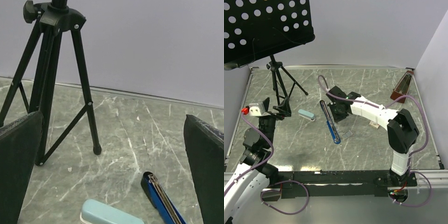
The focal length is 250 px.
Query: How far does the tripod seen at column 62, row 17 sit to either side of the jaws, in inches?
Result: left by 2.7
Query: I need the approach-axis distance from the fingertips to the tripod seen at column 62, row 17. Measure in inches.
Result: 6.8
